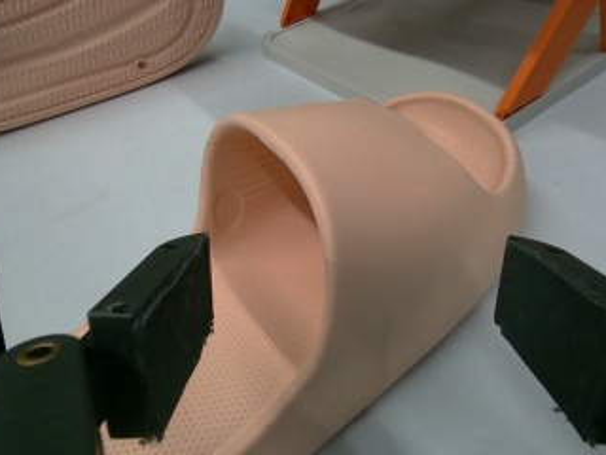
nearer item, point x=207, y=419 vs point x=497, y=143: Point x=207, y=419
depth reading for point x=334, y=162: 12.7cm
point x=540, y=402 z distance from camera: 13.9cm
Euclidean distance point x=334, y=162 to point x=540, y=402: 10.9cm
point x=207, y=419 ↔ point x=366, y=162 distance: 10.5cm
